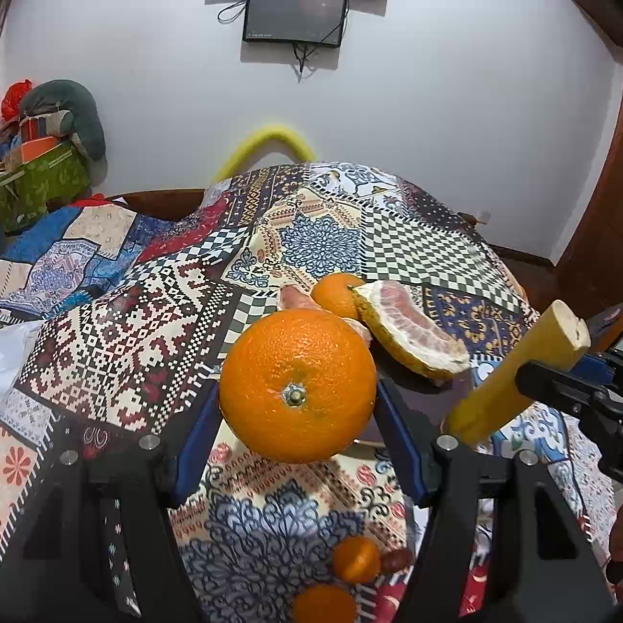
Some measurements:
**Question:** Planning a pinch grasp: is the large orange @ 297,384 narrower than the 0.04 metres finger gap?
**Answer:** no

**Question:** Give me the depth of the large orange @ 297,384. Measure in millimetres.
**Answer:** I'd estimate 95 millimetres.

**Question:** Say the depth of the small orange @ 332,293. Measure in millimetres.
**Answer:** I'd say 271 millimetres.

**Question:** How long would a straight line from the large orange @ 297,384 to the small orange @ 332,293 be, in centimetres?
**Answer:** Roughly 18.3 centimetres.

